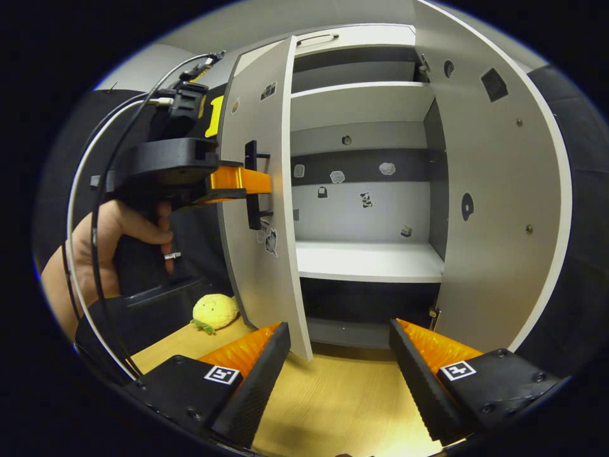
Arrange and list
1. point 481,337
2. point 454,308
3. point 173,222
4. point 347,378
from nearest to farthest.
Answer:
point 481,337 < point 454,308 < point 347,378 < point 173,222

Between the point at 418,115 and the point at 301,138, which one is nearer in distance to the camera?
the point at 418,115

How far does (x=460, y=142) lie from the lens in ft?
0.67

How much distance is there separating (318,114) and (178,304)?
47.43 inches

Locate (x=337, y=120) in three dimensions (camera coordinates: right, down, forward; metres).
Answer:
(0.092, -0.396, 0.565)

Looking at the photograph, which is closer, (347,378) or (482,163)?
(482,163)

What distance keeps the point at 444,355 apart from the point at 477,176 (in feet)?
0.76

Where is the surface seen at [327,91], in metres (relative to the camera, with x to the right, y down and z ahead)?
(0.037, -0.363, 0.373)

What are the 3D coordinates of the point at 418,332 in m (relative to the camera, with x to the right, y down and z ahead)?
(0.075, 0.082, 0.106)

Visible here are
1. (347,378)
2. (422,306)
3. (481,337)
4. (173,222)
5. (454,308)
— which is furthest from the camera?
(173,222)

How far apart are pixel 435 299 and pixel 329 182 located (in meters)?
0.51

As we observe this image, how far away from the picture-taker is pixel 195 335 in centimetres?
59.4

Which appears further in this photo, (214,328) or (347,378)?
(214,328)

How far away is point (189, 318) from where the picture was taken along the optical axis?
3.090 ft

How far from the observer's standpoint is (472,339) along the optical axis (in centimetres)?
15.0

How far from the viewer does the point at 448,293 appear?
0.885 ft

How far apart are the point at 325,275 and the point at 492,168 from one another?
370mm

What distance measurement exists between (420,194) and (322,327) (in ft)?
1.74

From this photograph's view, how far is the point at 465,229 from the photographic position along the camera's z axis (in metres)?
0.22

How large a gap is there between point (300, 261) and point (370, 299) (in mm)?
295

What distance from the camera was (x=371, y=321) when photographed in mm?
479

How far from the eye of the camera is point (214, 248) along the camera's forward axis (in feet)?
3.43

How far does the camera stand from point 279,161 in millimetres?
264
